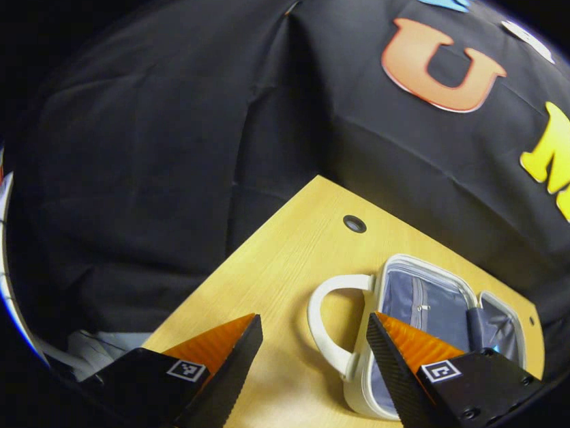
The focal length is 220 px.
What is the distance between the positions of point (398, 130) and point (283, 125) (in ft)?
0.873

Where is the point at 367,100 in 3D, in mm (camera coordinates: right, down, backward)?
(164, -284, -384)

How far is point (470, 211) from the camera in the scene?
38.6 cm

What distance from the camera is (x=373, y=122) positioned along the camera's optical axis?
1.321 feet

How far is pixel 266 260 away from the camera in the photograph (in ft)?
0.868

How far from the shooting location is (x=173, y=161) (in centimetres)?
44.8

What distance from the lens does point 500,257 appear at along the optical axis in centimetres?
38.2

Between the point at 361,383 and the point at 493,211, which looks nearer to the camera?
the point at 361,383

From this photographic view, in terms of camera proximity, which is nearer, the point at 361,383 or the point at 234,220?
the point at 361,383

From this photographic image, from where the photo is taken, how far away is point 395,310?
19.6 centimetres

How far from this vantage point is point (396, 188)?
1.486ft

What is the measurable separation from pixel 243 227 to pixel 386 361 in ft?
2.009

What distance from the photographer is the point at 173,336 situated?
5.92 inches

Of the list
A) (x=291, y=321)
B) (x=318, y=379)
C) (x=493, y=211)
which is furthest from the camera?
(x=493, y=211)

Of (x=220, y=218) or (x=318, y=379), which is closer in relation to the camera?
(x=318, y=379)

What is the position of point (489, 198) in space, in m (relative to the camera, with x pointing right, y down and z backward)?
(0.485, -0.055, -0.343)

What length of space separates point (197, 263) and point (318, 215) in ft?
1.613

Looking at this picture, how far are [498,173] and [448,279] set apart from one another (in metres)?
0.340

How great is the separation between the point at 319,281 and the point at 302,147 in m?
0.373

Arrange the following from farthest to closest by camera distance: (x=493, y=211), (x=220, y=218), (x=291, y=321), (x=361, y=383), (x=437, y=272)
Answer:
(x=220, y=218) → (x=493, y=211) → (x=437, y=272) → (x=291, y=321) → (x=361, y=383)

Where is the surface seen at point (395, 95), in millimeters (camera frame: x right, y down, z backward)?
(220, -298, -354)

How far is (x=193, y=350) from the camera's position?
0.277 feet

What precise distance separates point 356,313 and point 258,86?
0.526 meters
